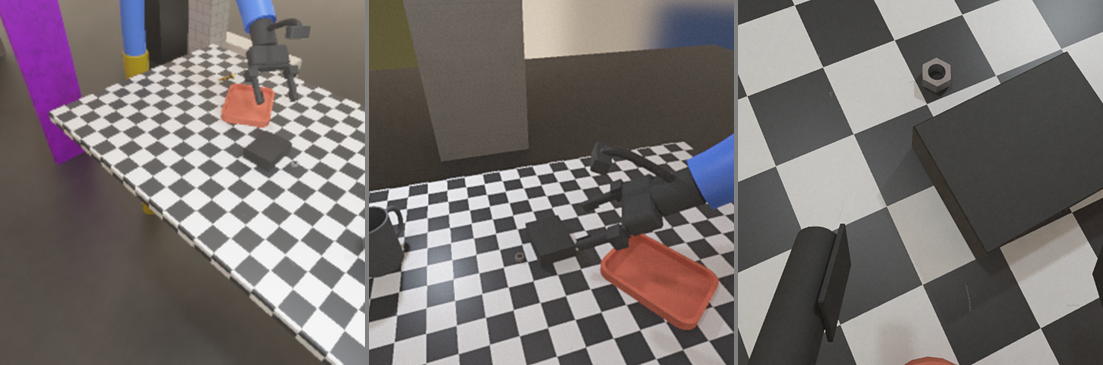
How far from the camera would you say the nut seen at [939, 67] is? A rough figure will do.

26cm

Find the distance between the spot at [768, 266] and the camera. A rough figure will do.

23cm

which one is more distant the spot at [814, 207] or the spot at [1091, 24]

The spot at [1091, 24]

Need depth of the box seen at [1022, 153] from the camera. A rough figure will do.

22cm

Estimate the distance that separates the box seen at [1022, 153] and the spot at [945, 162]. A rough figure will do.

4cm

what is the distance from camera to the spot at [1046, 25] minus the distance to the spot at [1099, 287]
A rough figure will do.

14cm

